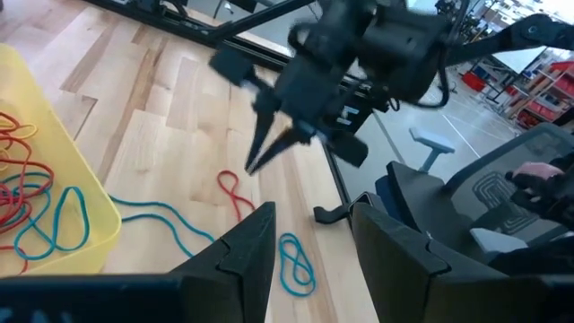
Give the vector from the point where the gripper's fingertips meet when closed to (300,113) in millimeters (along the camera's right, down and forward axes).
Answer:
(0, -69, 178)

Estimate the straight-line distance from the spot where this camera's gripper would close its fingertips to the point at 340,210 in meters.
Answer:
0.317

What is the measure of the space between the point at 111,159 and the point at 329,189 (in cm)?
30.5

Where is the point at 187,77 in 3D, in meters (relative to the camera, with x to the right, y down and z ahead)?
(-0.180, -0.154, 0.512)

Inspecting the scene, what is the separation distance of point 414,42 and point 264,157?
0.178m

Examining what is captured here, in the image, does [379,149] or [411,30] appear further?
[379,149]

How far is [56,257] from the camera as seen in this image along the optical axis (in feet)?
0.779

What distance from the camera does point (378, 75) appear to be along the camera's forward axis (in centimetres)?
27.4

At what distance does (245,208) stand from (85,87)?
27.2 centimetres

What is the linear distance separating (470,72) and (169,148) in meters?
5.487

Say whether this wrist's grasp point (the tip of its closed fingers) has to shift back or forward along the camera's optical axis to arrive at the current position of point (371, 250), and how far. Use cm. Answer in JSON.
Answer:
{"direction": "back", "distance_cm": 2.2}

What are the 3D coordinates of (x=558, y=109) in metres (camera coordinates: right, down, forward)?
(3.558, -0.722, 3.807)

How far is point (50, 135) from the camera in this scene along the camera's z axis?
10.57 inches

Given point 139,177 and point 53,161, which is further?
point 139,177

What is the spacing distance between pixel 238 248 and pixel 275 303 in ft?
0.849

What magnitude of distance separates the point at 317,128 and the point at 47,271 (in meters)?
0.239

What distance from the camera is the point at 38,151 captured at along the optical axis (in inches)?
11.36

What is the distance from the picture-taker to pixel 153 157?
358 mm

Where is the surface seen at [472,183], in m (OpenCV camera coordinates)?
(0.916, 0.095, 1.446)

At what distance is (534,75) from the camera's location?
407.8 centimetres

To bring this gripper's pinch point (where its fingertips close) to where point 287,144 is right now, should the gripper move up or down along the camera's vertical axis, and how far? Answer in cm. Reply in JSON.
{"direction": "up", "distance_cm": 4.0}

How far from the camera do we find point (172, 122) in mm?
416

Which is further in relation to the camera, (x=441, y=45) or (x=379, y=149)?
(x=379, y=149)

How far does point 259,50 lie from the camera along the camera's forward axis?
27.79 inches

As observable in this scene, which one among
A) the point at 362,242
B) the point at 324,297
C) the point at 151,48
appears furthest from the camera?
the point at 151,48

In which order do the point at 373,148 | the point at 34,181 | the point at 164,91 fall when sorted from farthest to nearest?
1. the point at 373,148
2. the point at 164,91
3. the point at 34,181

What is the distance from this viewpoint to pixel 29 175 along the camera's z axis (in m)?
0.272
